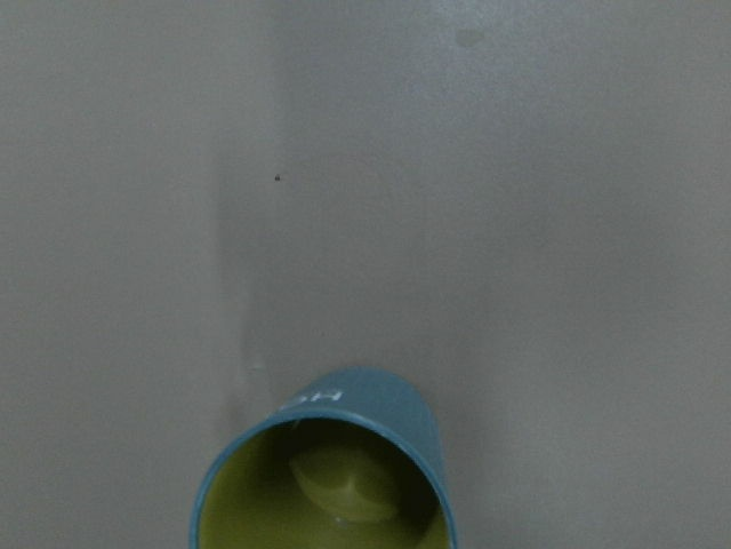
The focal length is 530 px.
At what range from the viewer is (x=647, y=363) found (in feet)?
0.792

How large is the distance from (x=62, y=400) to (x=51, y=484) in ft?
0.147

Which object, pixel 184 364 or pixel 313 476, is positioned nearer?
pixel 313 476

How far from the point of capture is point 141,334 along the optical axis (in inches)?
10.61

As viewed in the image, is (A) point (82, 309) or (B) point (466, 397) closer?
(B) point (466, 397)

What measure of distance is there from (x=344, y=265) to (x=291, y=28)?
0.119m

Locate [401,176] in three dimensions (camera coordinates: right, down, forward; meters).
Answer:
(0.017, -0.046, 0.253)

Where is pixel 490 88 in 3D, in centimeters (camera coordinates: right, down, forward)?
(5.8, -8.6, 24.7)

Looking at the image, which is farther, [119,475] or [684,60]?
[119,475]

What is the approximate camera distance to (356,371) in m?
0.250

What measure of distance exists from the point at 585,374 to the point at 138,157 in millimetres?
242

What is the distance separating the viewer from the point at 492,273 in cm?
24.9

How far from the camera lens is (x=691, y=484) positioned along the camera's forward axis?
240 millimetres

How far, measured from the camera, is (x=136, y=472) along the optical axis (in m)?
0.271

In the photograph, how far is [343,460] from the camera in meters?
0.247

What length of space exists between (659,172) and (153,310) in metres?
0.251

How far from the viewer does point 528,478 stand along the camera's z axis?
249mm

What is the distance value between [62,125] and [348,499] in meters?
0.236

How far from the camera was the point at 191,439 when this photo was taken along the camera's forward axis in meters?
0.267

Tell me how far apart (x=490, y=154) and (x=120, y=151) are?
18.5cm

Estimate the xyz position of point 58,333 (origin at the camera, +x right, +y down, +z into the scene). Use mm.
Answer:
(-160, 32, 274)
